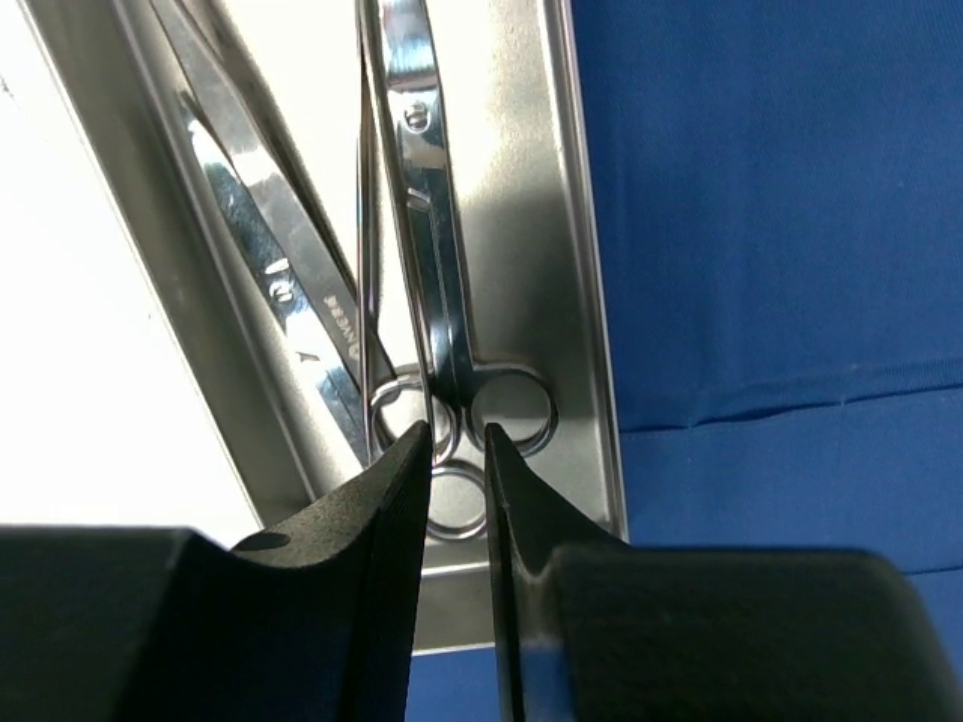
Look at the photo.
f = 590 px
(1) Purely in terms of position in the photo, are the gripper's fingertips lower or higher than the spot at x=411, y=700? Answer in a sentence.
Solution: In the photo, the gripper's fingertips appear higher than the spot at x=411, y=700.
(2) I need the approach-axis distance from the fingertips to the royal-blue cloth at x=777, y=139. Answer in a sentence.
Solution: It's 4 cm.
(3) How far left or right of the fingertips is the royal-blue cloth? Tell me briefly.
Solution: Something like 7 cm right.
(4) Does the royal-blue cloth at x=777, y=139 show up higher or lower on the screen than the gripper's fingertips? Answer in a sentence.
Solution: In the frame, the royal-blue cloth at x=777, y=139 appears higher than the gripper's fingertips.
